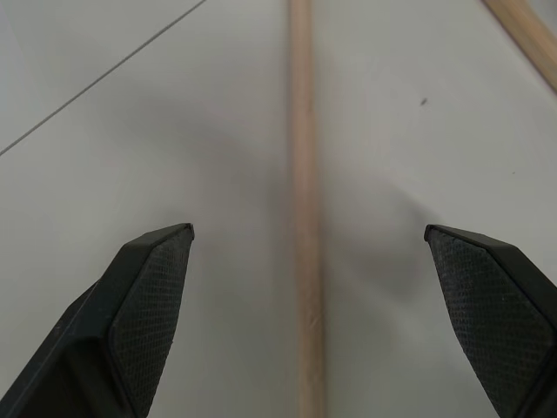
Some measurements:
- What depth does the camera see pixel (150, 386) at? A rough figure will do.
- 0.07 m
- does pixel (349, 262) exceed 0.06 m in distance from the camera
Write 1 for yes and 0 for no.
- 1
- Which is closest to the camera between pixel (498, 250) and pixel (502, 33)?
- Pixel (498, 250)
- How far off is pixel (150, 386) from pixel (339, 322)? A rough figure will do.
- 0.05 m
